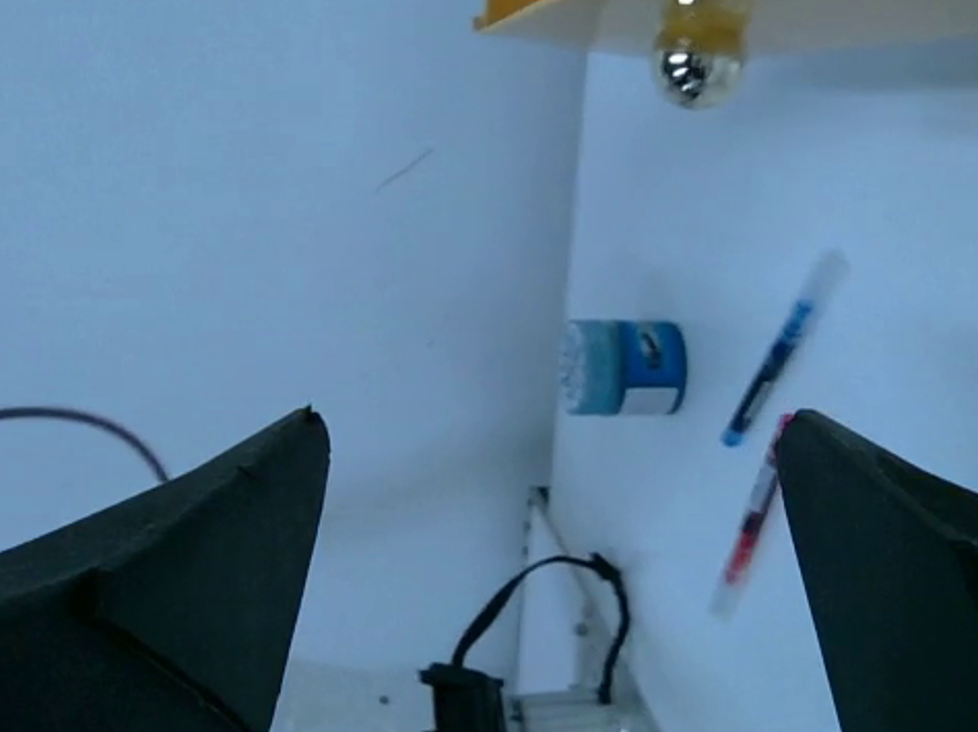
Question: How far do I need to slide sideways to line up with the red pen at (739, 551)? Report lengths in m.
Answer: With respect to the gripper tips, the lateral displacement of the red pen at (739, 551) is 0.10 m right.

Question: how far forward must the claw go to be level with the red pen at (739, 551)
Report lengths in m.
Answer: The gripper's remaining advance to be level with the red pen at (739, 551) is 0.11 m.

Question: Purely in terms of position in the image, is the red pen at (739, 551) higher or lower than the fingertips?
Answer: In the image, the red pen at (739, 551) appears lower than the fingertips.

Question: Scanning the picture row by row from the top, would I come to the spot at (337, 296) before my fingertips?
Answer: Yes.

